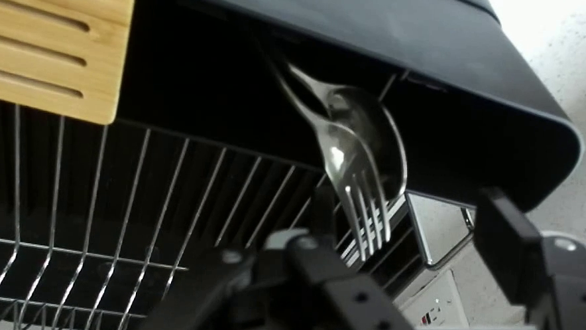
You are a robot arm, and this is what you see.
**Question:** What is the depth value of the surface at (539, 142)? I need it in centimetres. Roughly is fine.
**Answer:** 21

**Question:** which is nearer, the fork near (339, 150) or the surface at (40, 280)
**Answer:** fork near (339, 150)

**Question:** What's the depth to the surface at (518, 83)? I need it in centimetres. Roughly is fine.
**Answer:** 20

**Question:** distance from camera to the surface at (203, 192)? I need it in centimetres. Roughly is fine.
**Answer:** 37

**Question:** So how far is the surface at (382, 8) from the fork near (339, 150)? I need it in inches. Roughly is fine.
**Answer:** 3

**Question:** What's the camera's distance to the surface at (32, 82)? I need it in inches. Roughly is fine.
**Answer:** 7

